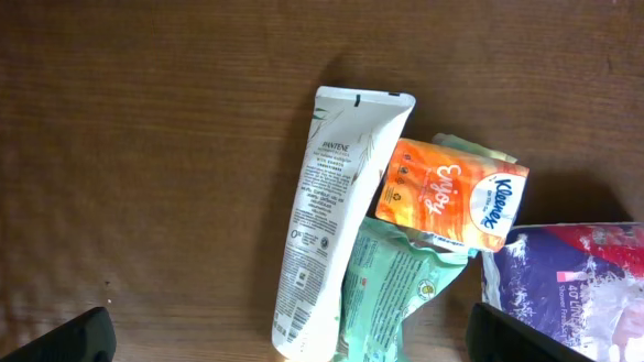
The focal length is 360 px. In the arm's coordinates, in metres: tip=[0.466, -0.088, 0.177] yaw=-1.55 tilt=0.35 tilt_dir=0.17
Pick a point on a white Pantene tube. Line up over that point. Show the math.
White Pantene tube: pixel (359, 119)
Going straight down, the gripper lands at: (303, 224)
Error right in the picture ~ 0.035 m
Error up in the picture ~ 0.071 m
Picture right, in the arm's axes = (cos(yaw), sin(yaw)) = (cos(-1.55), sin(-1.55)) = (0.021, -1.000)
Picture up, in the arm's axes = (-sin(yaw), cos(yaw)) = (1.000, 0.021)
Move = error right * picture right + error up * picture up = 0.035 * (0.021, -1.000) + 0.071 * (1.000, 0.021) = (0.072, -0.034) m
New position = tip + move = (0.466, -0.088) + (0.072, -0.034) = (0.538, -0.122) m
Distance to move = sqrt(0.072**2 + (-0.034)**2) = 0.080 m
Lined up before the move (within 0.02 m)? 0.080 >= 0.02, so no
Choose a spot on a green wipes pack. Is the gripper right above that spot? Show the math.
Green wipes pack: pixel (397, 273)
Going straight down, the gripper lands at: (303, 224)
Error right in the picture ~ 0.061 m
Error up in the picture ~ -0.027 m
Picture right, in the arm's axes = (cos(yaw), sin(yaw)) = (cos(-1.55), sin(-1.55)) = (0.021, -1.000)
Picture up, in the arm's axes = (-sin(yaw), cos(yaw)) = (1.000, 0.021)
Move = error right * picture right + error up * picture up = 0.061 * (0.021, -1.000) + (-0.027) * (1.000, 0.021) = (-0.026, -0.062) m
New position = tip + move = (0.466, -0.088) + (-0.026, -0.062) = (0.440, -0.150) m
Distance to move = sqrt((-0.026)**2 + (-0.062)**2) = 0.067 m
Lined up (within 0.02 m)? 0.067 >= 0.02, so no
